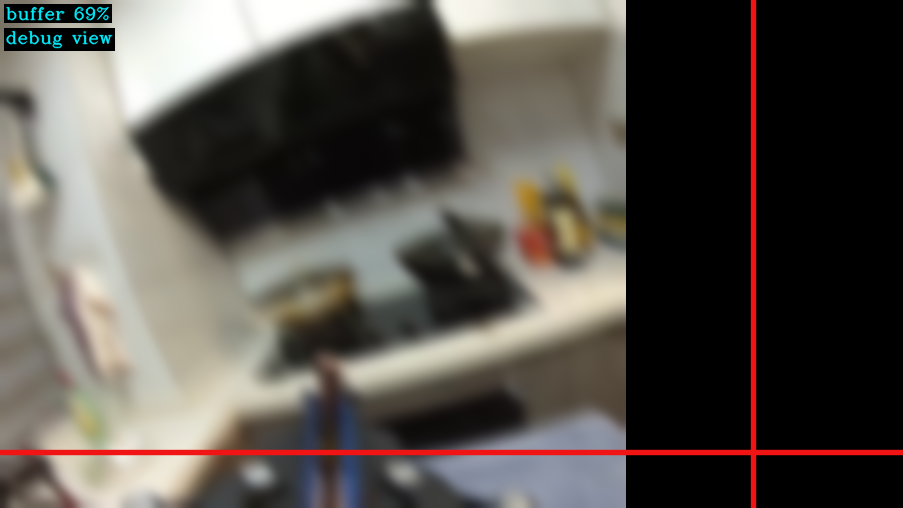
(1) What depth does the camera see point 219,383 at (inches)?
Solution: 40.1
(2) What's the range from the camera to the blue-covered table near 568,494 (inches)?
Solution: 12.0
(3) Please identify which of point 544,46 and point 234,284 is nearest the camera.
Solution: point 544,46
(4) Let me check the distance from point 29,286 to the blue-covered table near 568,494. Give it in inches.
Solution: 57.4
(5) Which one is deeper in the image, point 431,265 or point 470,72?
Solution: point 470,72
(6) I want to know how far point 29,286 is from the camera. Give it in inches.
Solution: 38.2
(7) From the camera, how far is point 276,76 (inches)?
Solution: 34.7
